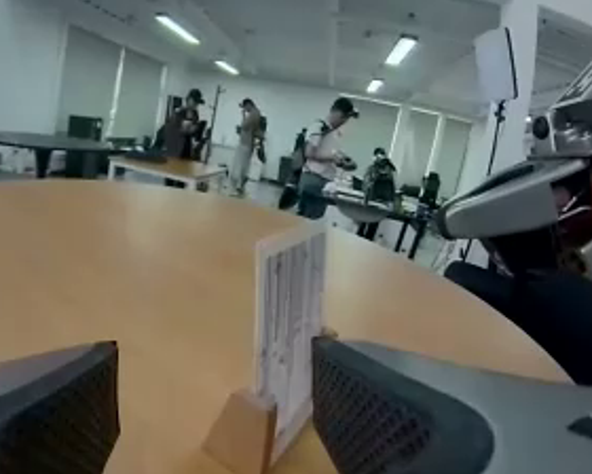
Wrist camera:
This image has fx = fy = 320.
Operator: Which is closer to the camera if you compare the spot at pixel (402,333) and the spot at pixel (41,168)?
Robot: spot at pixel (402,333)
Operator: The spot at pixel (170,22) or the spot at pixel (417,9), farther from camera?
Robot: spot at pixel (170,22)
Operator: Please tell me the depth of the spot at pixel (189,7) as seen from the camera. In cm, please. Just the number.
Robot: 318
